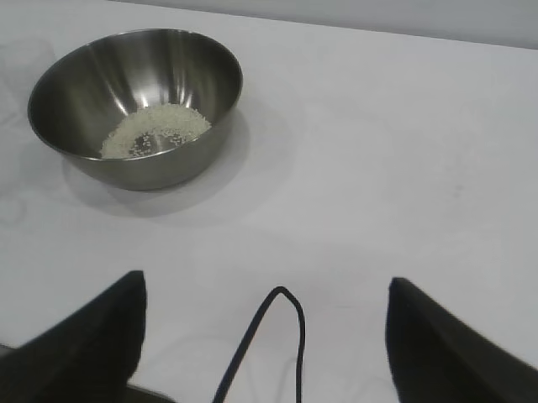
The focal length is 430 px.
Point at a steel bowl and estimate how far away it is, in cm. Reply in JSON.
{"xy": [122, 73], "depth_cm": 51.5}
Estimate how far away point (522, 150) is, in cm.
50.2
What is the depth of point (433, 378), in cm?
9.3
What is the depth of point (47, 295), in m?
0.385
